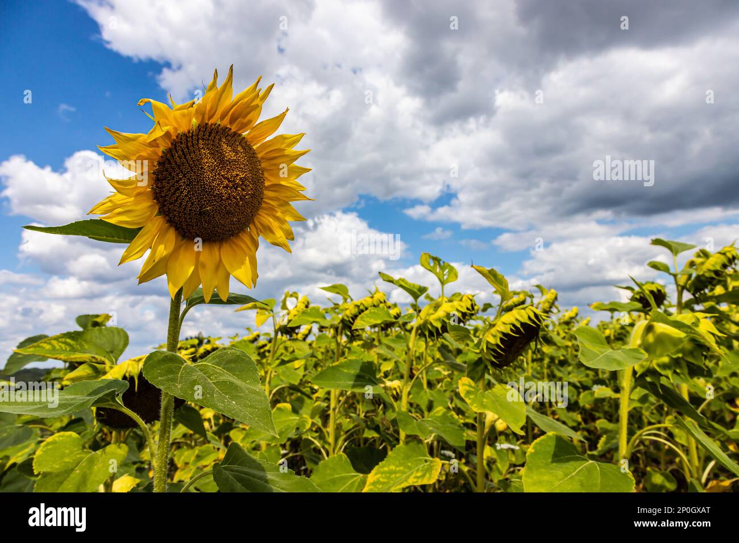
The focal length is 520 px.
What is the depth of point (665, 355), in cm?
78.1
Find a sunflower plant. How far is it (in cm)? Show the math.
Pixel: (200, 232)
Opposite edges: (165, 489), (215, 72)
Size in the image = √((215 - 165)² + (489 - 72)²) = 420 px
Physical size ≈ 56.7 cm
Distance = focal length · physical size / size in the image = 520 · 56.7 / 420 = 70.2 cm
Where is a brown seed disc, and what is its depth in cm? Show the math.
Pixel: (209, 182)
Opposite edges: (207, 240), (209, 123)
Size in the image = √((209 - 207)² + (240 - 123)²) = 117 px
Physical size ≈ 15.9 cm
Distance = focal length · physical size / size in the image = 520 · 15.9 / 117 = 70.7 cm
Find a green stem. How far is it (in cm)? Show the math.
Pixel: (684, 385)
Opposite edges: (675, 257), (694, 476)
Size in the image = √((694 - 675)² + (476 - 257)²) = 220 px
Physical size ≈ 52.3 cm
Distance = focal length · physical size / size in the image = 520 · 52.3 / 220 = 123.6 cm
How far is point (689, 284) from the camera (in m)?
1.238
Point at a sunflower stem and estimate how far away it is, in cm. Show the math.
Pixel: (167, 402)
Opposite edges: (160, 491), (177, 290)
Size in the image = √((177 - 160)² + (491 - 290)²) = 202 px
Physical size ≈ 25.5 cm
Distance = focal length · physical size / size in the image = 520 · 25.5 / 202 = 65.6 cm
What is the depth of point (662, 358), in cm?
78.3
